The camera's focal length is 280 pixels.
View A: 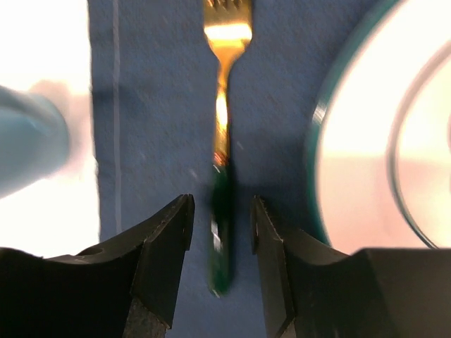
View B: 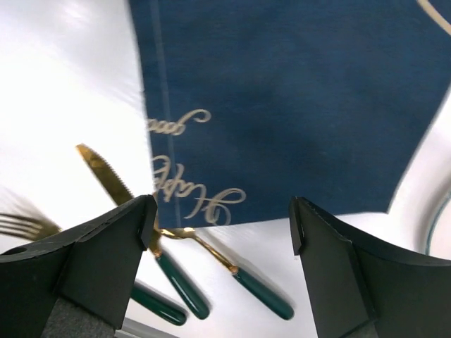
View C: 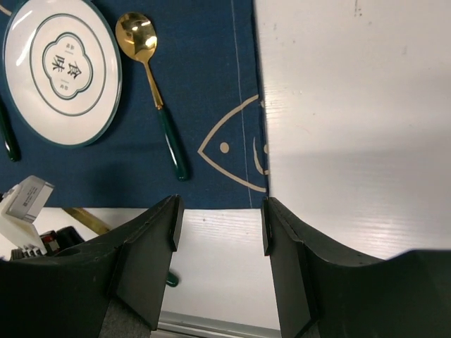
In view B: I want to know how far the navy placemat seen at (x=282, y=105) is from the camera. approx. 0.222 meters
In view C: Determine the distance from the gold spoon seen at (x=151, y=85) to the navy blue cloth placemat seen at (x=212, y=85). approx. 0.069 meters
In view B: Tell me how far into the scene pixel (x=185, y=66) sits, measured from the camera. approx. 0.209 meters
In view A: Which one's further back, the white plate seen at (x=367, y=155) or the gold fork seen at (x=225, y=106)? the gold fork
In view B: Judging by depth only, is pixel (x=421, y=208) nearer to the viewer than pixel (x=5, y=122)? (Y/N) N
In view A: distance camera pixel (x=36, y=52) approx. 0.178 meters
